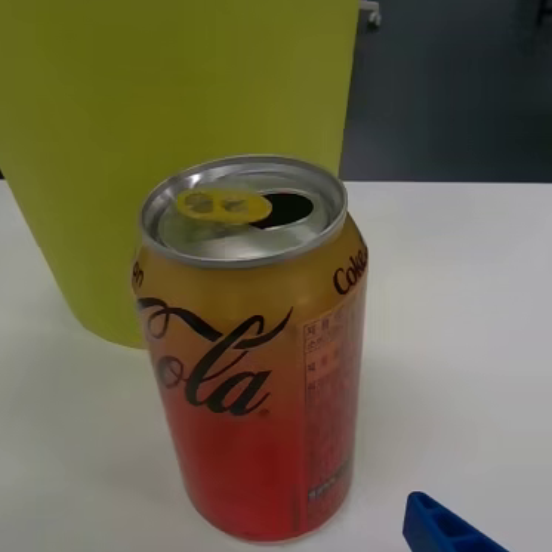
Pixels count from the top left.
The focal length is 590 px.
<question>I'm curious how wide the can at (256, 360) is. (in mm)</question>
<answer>61 mm</answer>
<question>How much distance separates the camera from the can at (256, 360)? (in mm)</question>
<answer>144 mm</answer>
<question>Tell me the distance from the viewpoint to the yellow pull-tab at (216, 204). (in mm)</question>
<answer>150 mm</answer>
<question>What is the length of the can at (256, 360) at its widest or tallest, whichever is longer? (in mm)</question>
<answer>125 mm</answer>
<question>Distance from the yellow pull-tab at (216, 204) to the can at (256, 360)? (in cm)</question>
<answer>4.1 cm</answer>
